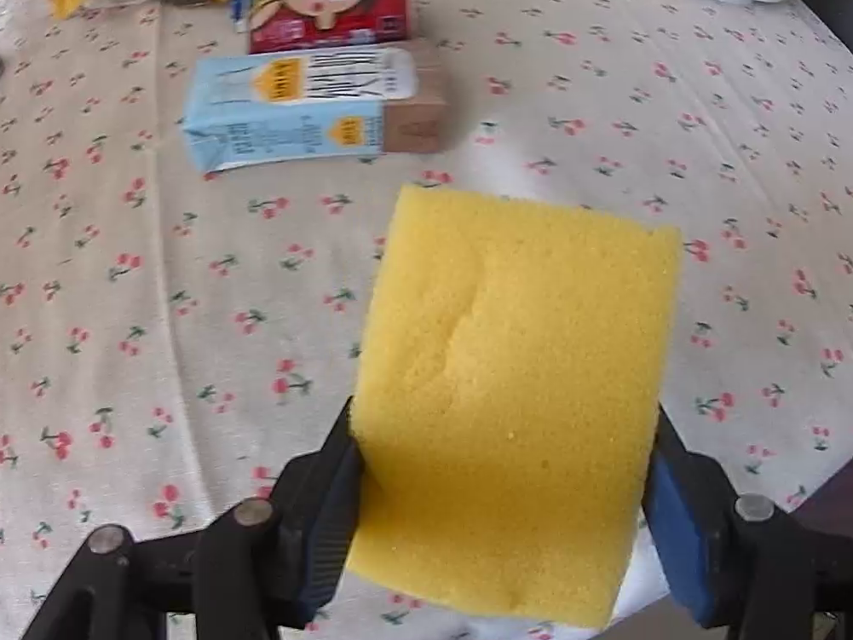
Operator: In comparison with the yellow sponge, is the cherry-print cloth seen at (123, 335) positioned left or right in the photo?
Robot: Left
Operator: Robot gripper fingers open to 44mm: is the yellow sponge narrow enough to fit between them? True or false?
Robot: False
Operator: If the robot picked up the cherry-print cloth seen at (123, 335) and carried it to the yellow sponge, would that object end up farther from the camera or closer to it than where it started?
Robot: Closer
